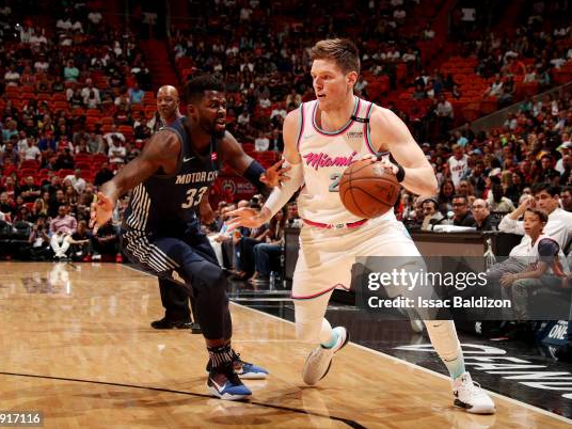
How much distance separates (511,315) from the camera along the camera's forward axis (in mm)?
6856

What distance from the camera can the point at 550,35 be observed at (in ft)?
71.7

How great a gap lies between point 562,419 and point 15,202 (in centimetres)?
1515

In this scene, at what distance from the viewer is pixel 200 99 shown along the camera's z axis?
4.79 m

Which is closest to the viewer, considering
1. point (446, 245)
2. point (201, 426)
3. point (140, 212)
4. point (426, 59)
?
point (201, 426)

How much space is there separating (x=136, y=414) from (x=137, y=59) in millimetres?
20249

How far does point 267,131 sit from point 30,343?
15.0 meters

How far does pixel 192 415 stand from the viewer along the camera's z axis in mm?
4072

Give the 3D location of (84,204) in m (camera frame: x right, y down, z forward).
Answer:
(-4.38, -0.22, 17.36)

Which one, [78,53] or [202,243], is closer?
[202,243]

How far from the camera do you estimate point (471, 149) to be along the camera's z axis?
56.6 ft

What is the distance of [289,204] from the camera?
1380cm

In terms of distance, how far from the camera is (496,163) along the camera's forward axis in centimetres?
1414

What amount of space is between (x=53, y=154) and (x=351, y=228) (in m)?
15.8

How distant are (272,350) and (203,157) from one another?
6.82 ft

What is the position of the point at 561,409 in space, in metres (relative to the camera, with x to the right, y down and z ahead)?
(1.49, 1.05, 4.27)

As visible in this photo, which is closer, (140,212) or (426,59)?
(140,212)

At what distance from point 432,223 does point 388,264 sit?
5292 millimetres

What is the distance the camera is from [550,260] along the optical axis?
6568mm

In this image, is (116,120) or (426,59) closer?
(116,120)

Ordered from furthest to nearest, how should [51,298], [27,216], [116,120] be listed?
[116,120]
[27,216]
[51,298]

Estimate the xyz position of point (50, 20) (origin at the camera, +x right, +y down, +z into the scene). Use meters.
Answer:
(-7.08, -5.83, 24.00)

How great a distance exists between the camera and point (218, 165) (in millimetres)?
5026
